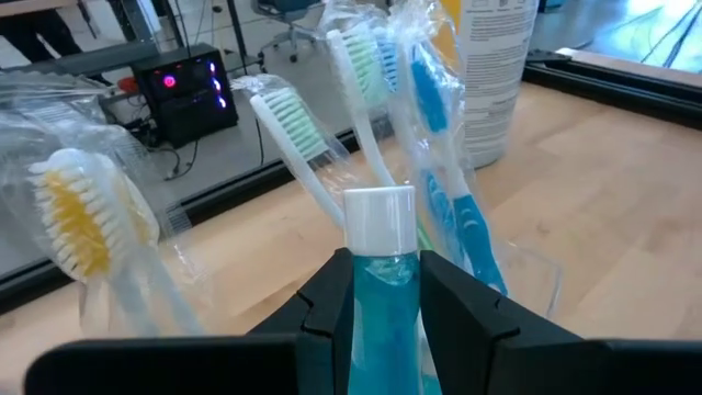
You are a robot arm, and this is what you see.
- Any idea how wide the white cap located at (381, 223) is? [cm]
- 2.0 centimeters
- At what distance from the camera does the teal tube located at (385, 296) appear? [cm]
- 9.9 centimeters
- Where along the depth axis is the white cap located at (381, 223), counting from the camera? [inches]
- 4.0 inches
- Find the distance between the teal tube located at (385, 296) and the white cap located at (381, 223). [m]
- 0.021 meters
